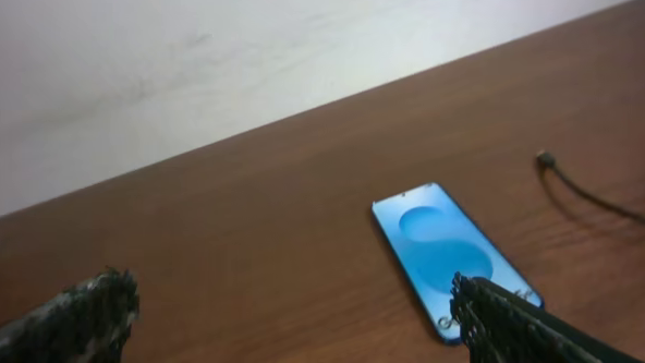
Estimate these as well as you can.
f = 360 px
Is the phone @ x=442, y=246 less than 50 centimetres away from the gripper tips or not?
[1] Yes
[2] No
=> [1]
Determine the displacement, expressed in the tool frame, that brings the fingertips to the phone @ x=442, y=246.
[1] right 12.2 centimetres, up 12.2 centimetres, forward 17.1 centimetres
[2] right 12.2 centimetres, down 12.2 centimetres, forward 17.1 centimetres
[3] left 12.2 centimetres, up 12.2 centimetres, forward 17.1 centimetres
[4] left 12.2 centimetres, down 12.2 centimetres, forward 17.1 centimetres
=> [2]
